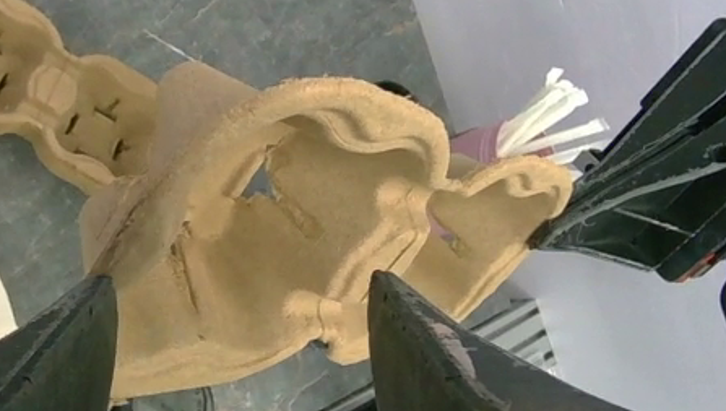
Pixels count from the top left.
Which is the more distant of the surface at (419, 350) and the surface at (561, 25)? Answer in a sentence.
Answer: Comparing the surface at (419, 350) with the surface at (561, 25), the object at greater depth is the surface at (561, 25).
How far is it from the surface at (561, 25) over to the surface at (419, 350) (meters)? No need to be exact. Answer in a sentence.
Answer: The segment joining the surface at (561, 25) and the surface at (419, 350) has a length of 0.82 m.
Estimate how far the surface at (523, 54) lies from the surface at (288, 57) in the physical scene. I need it in meters. No need to be exact. Answer in a sentence.
Answer: From the surface at (288, 57) to the surface at (523, 54) it is 0.30 m.
